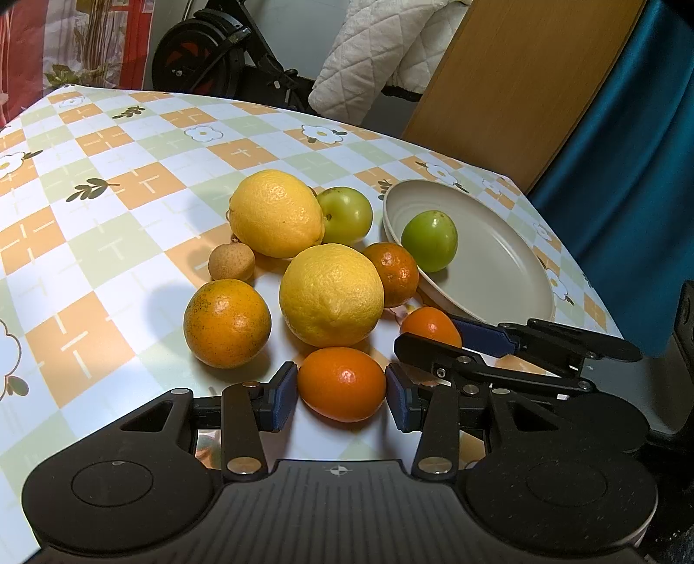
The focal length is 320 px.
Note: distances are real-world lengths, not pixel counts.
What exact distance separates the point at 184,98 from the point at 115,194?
0.791 feet

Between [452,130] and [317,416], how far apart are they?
0.654 meters

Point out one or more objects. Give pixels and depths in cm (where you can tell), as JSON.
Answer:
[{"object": "wooden board", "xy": [521, 78], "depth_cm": 46.7}, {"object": "small brown fruit", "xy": [231, 263], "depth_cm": 18.1}, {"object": "beige plate", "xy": [499, 269], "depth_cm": 30.9}, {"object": "blue curtain", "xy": [629, 174]}]

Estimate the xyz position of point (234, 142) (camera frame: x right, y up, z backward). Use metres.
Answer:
(-0.111, 0.162, -0.307)

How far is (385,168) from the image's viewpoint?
0.380m

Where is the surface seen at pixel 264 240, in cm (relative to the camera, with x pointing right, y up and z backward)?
(-4.5, 3.2, -19.2)

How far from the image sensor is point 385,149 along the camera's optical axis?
0.427 metres

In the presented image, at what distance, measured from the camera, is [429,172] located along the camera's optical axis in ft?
1.381

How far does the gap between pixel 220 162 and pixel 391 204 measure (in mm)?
166

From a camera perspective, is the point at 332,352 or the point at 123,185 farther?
the point at 123,185

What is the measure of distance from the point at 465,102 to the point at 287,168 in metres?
0.479

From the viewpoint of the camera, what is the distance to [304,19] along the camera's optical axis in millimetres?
942

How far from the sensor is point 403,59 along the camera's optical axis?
0.650m

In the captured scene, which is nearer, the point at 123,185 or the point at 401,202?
the point at 123,185

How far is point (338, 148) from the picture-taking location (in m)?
0.373

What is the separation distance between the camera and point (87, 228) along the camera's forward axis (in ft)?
0.585

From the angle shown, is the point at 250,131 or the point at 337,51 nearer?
the point at 250,131

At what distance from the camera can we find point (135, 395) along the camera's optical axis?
13.3 cm
